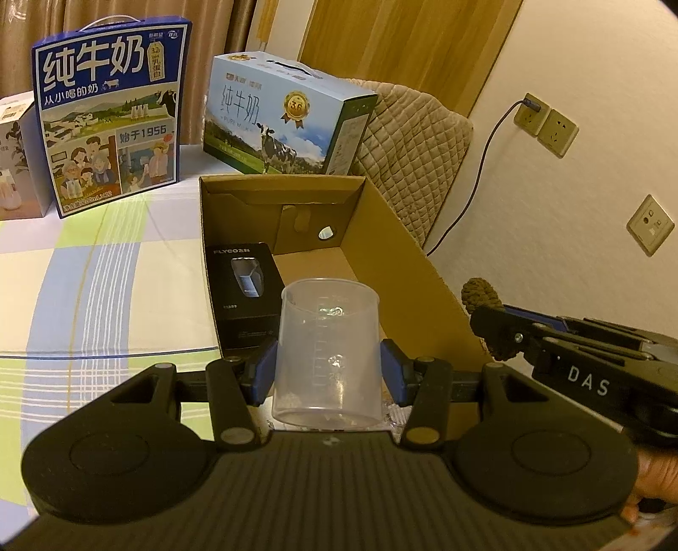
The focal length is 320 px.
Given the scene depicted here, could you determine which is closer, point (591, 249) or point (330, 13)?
point (330, 13)

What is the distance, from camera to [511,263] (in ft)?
2.31

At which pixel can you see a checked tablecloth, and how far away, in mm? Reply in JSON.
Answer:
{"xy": [106, 271], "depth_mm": 337}

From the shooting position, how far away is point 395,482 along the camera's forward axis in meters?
0.05

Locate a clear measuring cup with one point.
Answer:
(326,352)

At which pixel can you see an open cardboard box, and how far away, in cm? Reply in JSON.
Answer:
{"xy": [406, 254], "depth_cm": 34.5}

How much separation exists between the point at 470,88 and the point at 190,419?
906 mm

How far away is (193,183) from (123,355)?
12.84 inches

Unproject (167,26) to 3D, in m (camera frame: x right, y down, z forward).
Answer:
(-0.214, -0.316, 0.280)

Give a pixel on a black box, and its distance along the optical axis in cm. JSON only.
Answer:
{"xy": [245, 292], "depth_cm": 30.9}

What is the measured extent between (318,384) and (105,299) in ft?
1.08

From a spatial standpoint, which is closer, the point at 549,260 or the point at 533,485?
the point at 533,485

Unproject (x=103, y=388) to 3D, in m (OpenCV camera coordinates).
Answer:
(-0.236, 0.123, 0.249)

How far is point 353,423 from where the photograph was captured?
0.12 m

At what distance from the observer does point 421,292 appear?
327mm

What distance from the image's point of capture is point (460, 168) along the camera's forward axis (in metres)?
0.81

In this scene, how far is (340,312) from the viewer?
146mm

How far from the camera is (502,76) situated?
0.62 metres

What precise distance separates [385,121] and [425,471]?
2.291 feet

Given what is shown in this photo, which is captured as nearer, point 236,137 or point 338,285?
point 338,285

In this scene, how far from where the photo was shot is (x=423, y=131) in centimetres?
68.8
